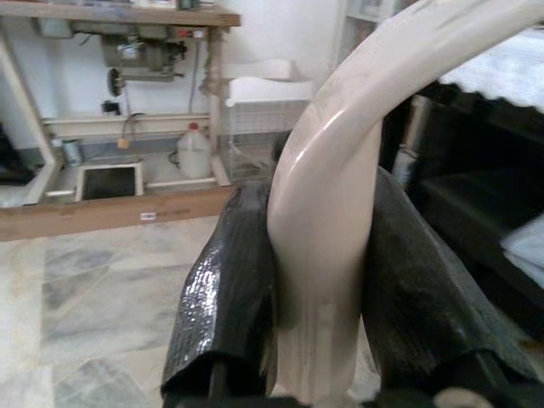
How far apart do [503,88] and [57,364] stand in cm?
115.5

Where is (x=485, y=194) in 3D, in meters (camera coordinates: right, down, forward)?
(0.491, -0.008, 0.786)

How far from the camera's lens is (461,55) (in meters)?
0.069

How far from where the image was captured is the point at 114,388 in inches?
30.63

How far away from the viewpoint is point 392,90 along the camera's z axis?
0.227 ft

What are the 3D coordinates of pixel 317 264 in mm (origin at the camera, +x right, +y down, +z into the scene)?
(8, 13, 64)

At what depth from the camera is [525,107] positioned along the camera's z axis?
644 millimetres

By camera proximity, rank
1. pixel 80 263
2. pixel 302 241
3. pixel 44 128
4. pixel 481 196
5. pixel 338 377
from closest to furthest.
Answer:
1. pixel 302 241
2. pixel 338 377
3. pixel 481 196
4. pixel 80 263
5. pixel 44 128

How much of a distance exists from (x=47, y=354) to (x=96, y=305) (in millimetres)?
156

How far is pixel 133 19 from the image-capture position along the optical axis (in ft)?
3.405

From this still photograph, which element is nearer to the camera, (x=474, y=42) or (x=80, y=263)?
(x=474, y=42)

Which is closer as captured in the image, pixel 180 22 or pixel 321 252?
pixel 321 252

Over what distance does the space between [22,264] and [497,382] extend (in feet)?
4.258

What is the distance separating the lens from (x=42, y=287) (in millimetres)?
990

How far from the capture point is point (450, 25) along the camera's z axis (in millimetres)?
66

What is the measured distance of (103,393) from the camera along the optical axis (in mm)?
769

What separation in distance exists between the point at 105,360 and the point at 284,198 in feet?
3.130

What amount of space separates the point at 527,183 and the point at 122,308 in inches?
42.94

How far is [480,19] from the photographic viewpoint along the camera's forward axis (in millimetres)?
64

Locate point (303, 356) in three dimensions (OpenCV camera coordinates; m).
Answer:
(0.007, 0.037, 0.080)

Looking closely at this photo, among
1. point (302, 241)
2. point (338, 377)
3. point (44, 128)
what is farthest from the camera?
point (44, 128)

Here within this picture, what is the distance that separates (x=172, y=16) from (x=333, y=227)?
119.8 cm
